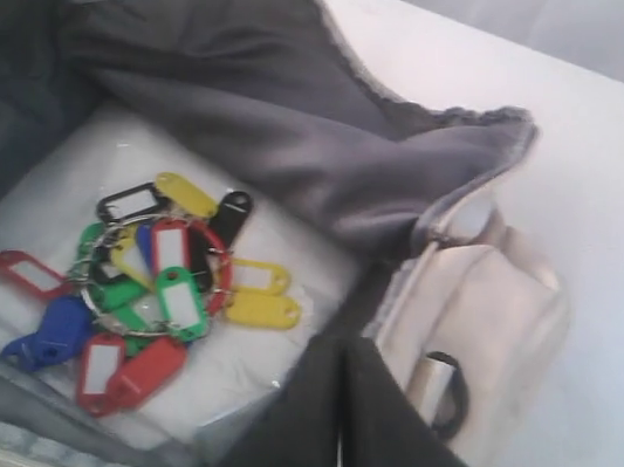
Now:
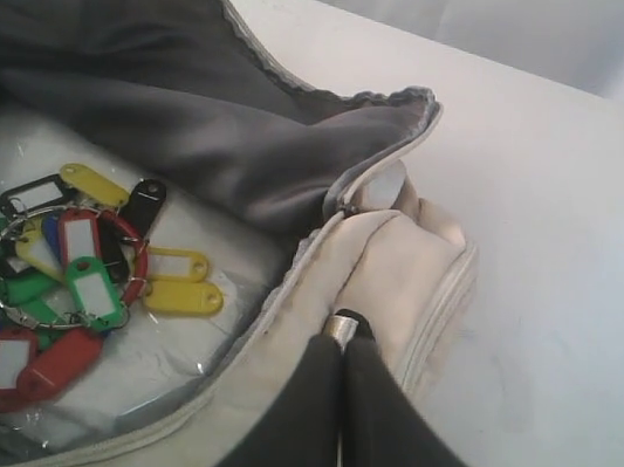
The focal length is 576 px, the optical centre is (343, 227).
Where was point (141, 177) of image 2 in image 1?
[230, 187]
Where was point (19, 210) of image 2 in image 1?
[115, 217]
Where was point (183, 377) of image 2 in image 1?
[259, 390]
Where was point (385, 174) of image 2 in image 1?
[476, 200]
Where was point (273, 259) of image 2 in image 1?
[351, 275]
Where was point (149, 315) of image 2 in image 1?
[229, 326]
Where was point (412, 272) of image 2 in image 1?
[503, 312]
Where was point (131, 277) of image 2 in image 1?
[215, 289]
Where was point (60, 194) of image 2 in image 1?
[153, 203]
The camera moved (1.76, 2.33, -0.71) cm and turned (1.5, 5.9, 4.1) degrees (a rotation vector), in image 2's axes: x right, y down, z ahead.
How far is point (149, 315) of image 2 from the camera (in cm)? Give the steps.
Match in image 1: (229, 326)
Lens distortion: small
Corrected for the turn = (229, 326) rotated by (-1.5, -5.9, -4.1) degrees = (173, 355)
Parallax in y = 355 − 315 = 40 px
Pixels from centre = 355 − 227 = 128 px
Depth = (focal length × move down − pixels from centre × move ahead) / parallax = (576 × 2.33 − 128 × (-0.71)) / 40 = (1342.08 − (-90.88)) / 40 = 1432.96 / 40 = 35.8 cm
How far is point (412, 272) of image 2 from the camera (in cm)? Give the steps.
Match in image 1: (503, 312)
Lens distortion: small
Corrected for the turn = (503, 312) rotated by (-1.5, -5.9, -4.1) degrees = (447, 316)
Parallax in y = 316 − 272 = 44 px
Pixels from centre = 316 − 227 = 89 px
Depth = (focal length × move down − pixels from centre × move ahead) / parallax = (576 × 2.33 − 89 × (-0.71)) / 44 = (1342.08 − (-63.19)) / 44 = 1405.27 / 44 = 31.9 cm
